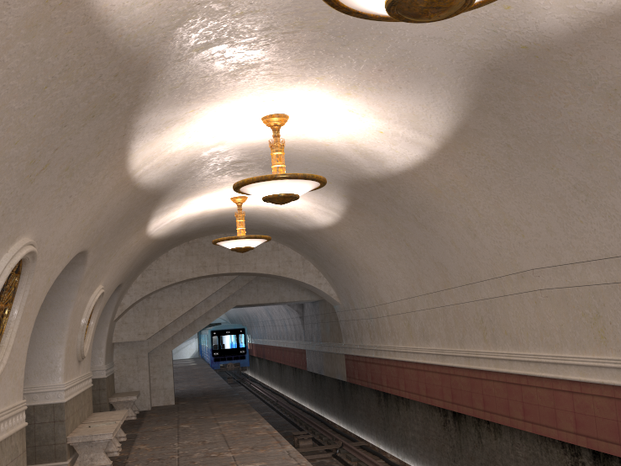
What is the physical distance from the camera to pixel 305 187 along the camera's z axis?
784 centimetres

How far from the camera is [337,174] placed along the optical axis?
408 inches

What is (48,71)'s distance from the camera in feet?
13.8

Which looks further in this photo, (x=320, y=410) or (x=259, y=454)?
(x=320, y=410)

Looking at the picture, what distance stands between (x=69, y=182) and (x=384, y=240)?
6.63 m

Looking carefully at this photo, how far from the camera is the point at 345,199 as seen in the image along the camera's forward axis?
1148 centimetres

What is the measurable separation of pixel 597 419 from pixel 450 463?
480cm

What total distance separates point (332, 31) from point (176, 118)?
1916mm

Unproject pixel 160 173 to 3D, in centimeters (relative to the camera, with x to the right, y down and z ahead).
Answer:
(-178, -70, 887)

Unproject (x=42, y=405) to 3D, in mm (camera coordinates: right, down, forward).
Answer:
(-3617, 2320, 10092)

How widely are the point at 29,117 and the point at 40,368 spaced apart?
649 cm

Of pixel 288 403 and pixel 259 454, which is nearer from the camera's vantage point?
pixel 259 454

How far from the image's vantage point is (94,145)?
6.08 meters

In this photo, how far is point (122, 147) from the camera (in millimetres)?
6782

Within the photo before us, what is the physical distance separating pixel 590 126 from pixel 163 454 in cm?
807

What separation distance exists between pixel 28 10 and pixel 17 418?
4847 mm

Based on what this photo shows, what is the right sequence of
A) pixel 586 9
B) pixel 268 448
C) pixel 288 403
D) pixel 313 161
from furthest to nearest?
pixel 288 403 → pixel 268 448 → pixel 313 161 → pixel 586 9

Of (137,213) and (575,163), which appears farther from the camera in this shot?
(137,213)

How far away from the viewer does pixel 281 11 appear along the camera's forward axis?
5.31 metres

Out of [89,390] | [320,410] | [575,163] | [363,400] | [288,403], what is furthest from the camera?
[288,403]

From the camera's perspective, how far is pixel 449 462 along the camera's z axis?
11.8 metres

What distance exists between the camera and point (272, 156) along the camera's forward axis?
7.99 meters

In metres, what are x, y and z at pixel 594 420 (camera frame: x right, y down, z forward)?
(2.84, 1.88, 7.40)
